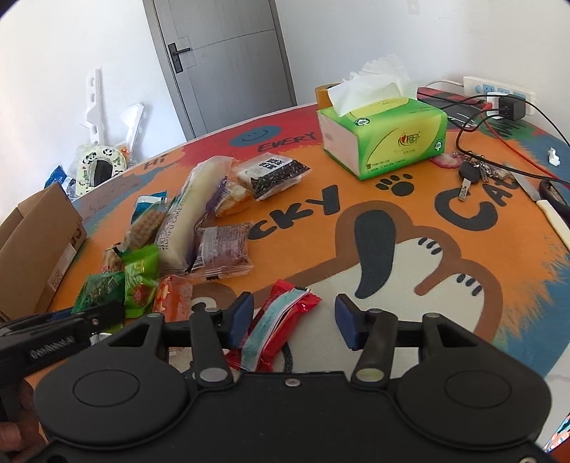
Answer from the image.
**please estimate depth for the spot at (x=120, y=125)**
I'd estimate 148.5 centimetres.

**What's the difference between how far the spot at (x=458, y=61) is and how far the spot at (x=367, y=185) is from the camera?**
It's 22.0 centimetres farther away.

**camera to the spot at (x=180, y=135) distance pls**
Its depth is about 171.9 centimetres.

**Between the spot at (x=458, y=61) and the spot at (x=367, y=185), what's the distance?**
Estimated: 58.5 centimetres.

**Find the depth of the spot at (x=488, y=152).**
About 28.2 centimetres.

